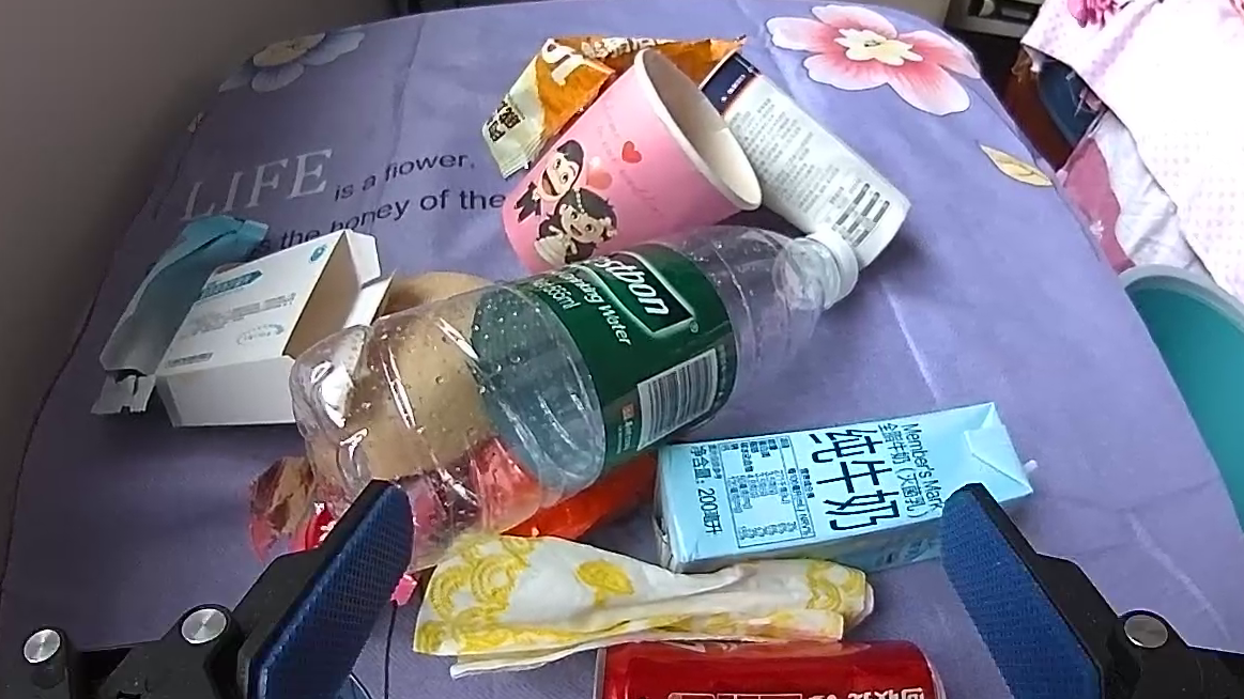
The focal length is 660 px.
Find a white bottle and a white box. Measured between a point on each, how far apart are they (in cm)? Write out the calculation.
White bottle: pixel (814, 161), depth ~ 27.9 cm
White box: pixel (263, 332), depth ~ 20.6 cm
Difference across the image ~ 22.3 cm
Depth difference = 27.9 - 20.6 = 7.3 cm
Total distance = sqrt(difference across the image**2 + depth difference**2) = sqrt(22.3**2 + 7.3**2) = 23.5 cm
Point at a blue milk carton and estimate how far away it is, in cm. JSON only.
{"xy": [841, 487], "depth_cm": 18.6}
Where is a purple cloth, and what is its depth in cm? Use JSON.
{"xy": [1012, 311], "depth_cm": 29.7}
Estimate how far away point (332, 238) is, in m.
0.228
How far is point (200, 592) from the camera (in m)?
0.190
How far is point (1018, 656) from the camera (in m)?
0.076
